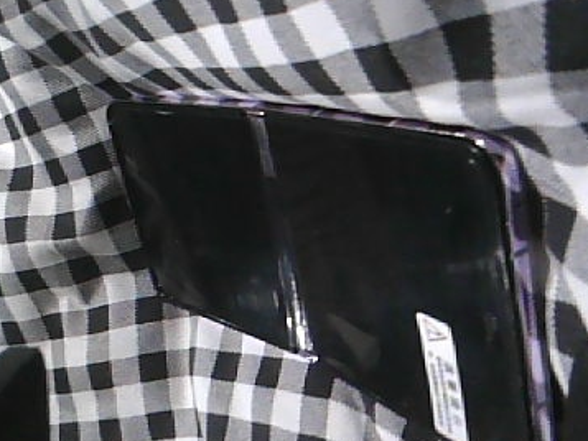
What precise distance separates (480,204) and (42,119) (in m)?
0.181

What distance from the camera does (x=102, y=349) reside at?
0.966 ft

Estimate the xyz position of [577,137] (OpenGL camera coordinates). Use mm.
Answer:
(42, 12, -119)

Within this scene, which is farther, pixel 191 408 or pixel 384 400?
pixel 191 408

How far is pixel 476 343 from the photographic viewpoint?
0.513 ft

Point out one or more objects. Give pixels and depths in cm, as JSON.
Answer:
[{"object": "phone", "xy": [326, 267], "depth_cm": 19.1}]

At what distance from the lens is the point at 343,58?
14.4 centimetres

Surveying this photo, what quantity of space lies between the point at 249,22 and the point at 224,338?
0.126m

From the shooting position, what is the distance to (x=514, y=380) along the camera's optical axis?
151mm

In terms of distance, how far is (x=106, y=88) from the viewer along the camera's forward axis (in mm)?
259

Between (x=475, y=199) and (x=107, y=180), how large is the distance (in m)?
0.162

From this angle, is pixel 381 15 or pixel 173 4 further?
pixel 173 4

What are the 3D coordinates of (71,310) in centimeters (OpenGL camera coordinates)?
(-8.2, -3.3, -30.4)

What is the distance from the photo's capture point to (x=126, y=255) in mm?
289

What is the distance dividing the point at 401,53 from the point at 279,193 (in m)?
0.071

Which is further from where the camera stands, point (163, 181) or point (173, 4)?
point (163, 181)

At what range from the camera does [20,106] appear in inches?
10.98

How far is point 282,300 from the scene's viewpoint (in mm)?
215
